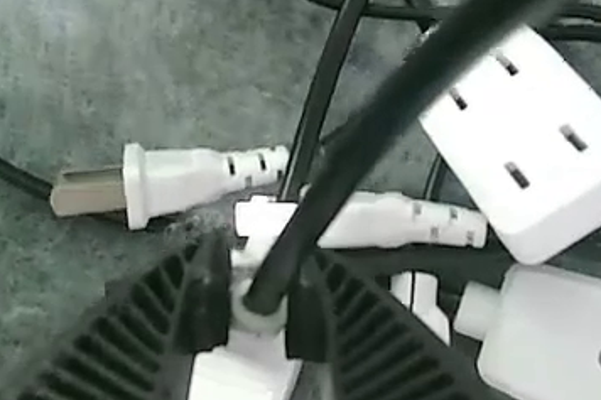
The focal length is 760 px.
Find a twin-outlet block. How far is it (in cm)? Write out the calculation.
Location: (547, 159)
Edges: (470, 192), (599, 99)
Apparent span = √((599 − 470)² + (192 − 99)²) = 159 px
Real span ≈ 2.7 cm
Distance from the camera = focal length × real span ÷ apparent span = 760 × 2.7 ÷ 159 = 12.9 cm
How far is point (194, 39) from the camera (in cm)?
19.6
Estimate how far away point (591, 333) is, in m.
0.15
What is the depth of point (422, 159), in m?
0.18
